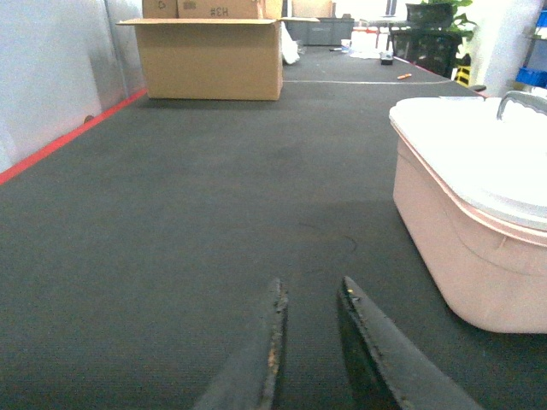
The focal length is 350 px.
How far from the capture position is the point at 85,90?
3.241 ft

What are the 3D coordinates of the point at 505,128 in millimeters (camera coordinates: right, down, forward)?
(255, -96, 390)

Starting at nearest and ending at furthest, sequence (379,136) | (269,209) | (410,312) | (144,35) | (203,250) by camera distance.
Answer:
1. (410,312)
2. (203,250)
3. (269,209)
4. (379,136)
5. (144,35)

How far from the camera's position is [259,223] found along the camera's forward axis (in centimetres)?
52.0

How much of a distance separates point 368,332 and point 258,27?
45.08 inches

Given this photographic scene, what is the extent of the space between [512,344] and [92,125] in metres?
1.023

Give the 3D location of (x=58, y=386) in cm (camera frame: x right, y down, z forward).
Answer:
(-19.7, 15.5, 30.4)

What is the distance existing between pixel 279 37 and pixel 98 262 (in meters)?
0.967

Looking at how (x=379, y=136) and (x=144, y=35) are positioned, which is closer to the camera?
(x=379, y=136)

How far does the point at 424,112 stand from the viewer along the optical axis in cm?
44.4

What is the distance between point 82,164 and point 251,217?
427 mm

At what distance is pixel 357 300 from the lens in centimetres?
8.4

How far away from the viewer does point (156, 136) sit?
867mm

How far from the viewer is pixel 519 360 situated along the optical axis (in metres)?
0.320

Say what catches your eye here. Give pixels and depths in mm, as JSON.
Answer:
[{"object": "box", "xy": [461, 248], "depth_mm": 318}]

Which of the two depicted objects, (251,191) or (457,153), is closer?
(457,153)

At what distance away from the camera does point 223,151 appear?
0.775 meters

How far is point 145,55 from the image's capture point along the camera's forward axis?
3.622 feet
